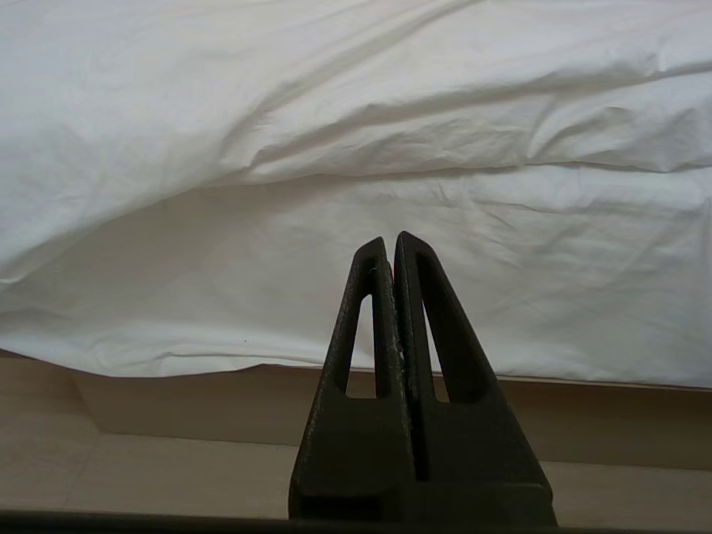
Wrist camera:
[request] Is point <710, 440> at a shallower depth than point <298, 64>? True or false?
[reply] False.
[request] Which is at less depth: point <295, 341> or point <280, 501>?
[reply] point <295, 341>
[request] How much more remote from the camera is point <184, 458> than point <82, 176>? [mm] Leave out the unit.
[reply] 432
